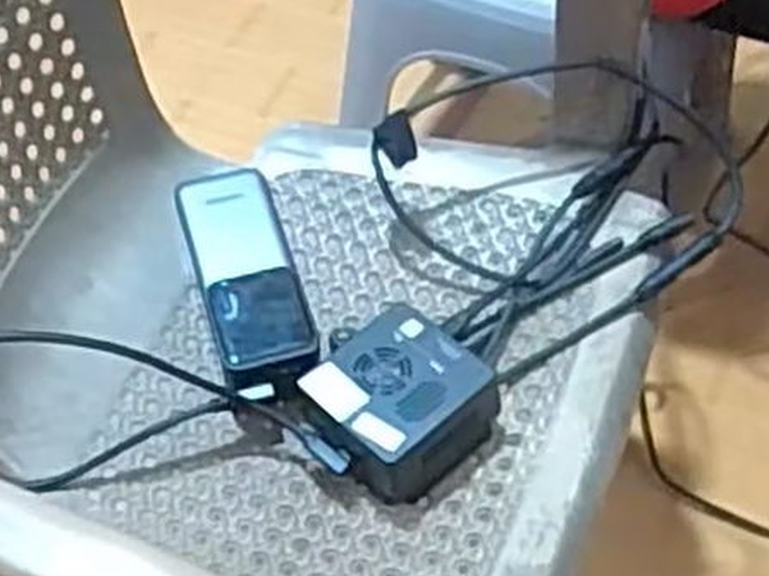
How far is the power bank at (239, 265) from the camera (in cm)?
64.9
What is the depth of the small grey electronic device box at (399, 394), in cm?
61.5
